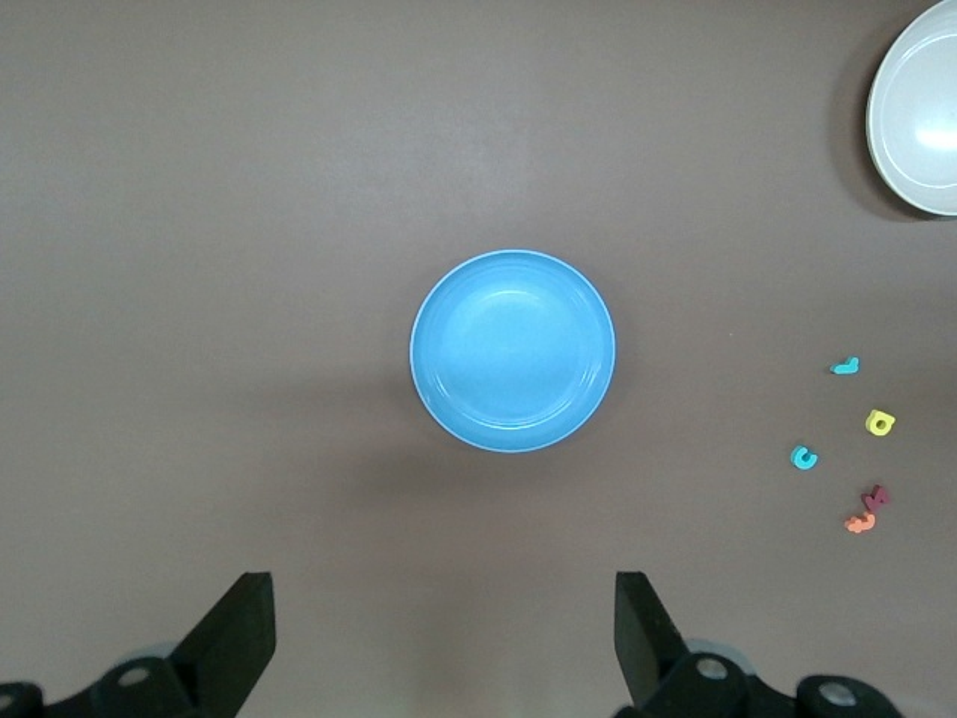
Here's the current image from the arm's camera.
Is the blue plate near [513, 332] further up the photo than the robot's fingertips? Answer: yes
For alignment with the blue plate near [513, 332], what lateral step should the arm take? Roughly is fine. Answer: 4 centimetres to the right
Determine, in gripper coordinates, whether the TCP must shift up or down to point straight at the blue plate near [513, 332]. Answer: up
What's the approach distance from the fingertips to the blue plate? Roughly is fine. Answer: about 41 centimetres
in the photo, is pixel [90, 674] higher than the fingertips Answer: no
